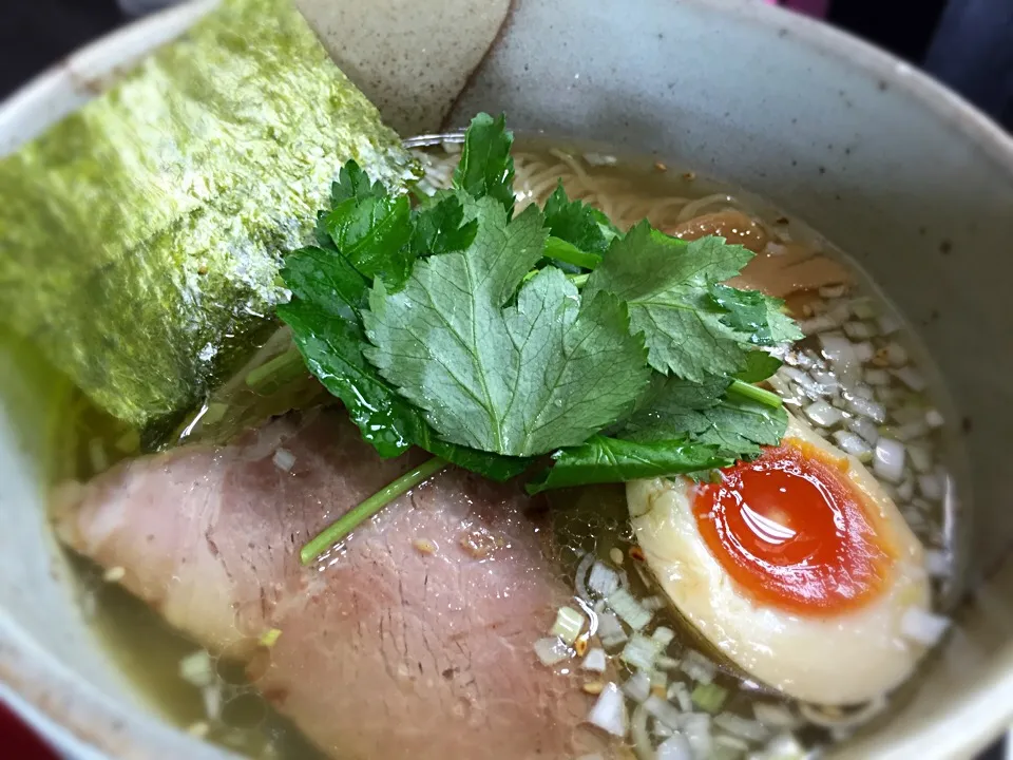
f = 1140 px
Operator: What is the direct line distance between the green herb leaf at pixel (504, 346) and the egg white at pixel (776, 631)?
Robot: Approx. 0.061 meters.
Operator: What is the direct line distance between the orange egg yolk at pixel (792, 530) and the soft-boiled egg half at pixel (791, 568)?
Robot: Approx. 0.007 meters.
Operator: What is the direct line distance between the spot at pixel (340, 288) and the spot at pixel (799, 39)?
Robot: Approx. 0.101 meters.
